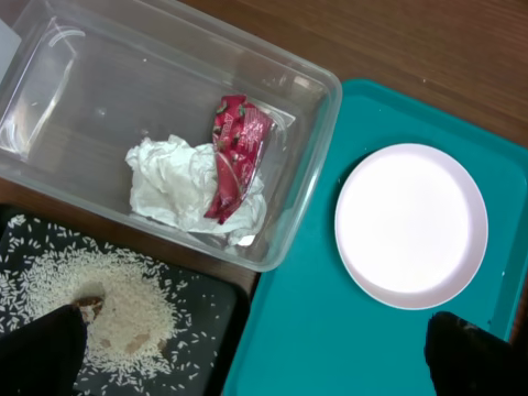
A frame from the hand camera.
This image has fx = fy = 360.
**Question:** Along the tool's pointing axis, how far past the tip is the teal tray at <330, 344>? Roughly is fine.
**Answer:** 21 centimetres

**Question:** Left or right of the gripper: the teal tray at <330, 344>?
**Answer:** right

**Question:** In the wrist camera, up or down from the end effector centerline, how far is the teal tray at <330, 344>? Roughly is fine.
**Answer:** 25 centimetres down

